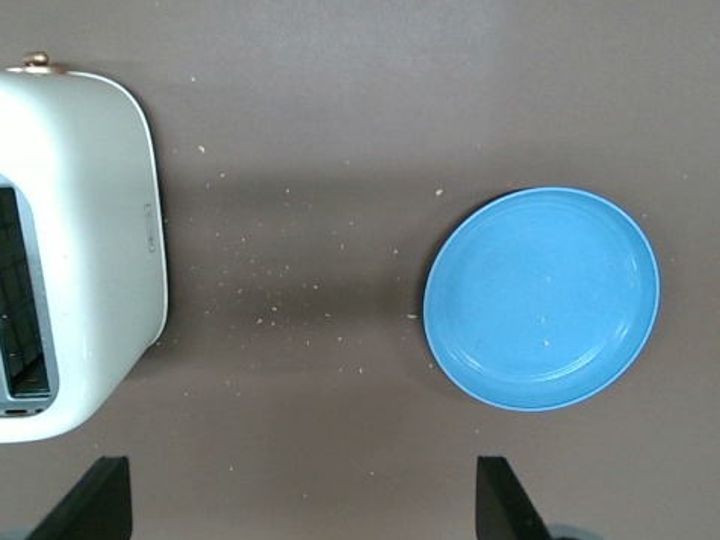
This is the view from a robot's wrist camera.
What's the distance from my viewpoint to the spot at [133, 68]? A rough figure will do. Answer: 446 mm
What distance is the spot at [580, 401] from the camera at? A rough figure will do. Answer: 552 mm
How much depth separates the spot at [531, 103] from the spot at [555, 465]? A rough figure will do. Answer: 100 mm
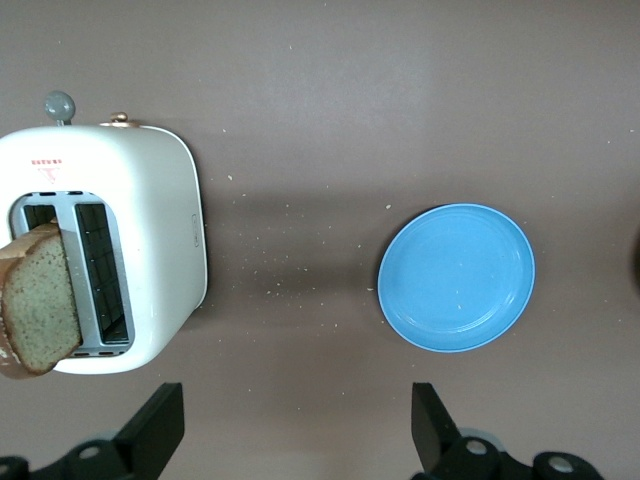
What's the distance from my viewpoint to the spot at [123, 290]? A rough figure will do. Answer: 336 mm
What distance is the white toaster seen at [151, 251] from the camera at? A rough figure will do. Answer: 332 mm
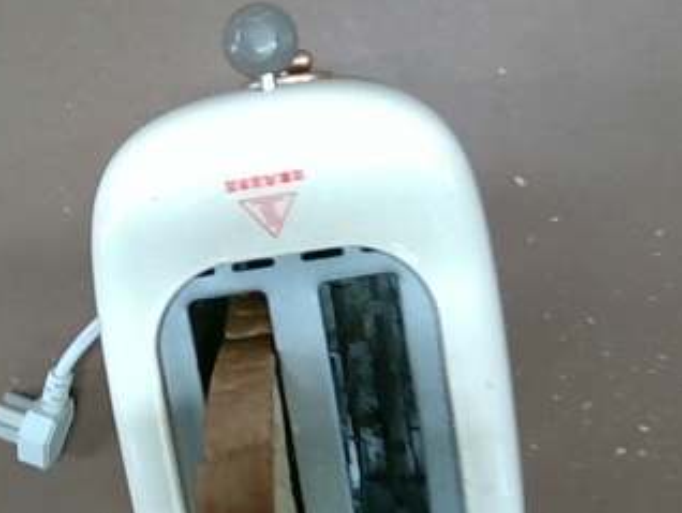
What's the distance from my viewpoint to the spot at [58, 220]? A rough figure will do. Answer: 419 mm
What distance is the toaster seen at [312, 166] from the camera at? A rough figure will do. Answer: 251 mm
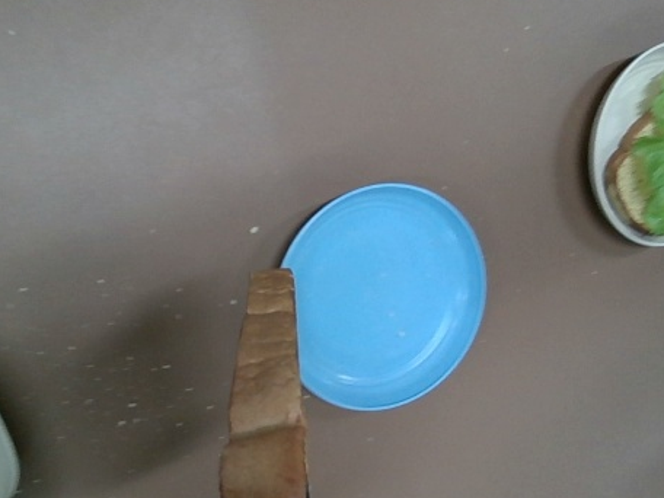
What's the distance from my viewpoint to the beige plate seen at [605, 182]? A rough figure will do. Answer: 574 mm
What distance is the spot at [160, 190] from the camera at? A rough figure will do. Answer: 426 mm
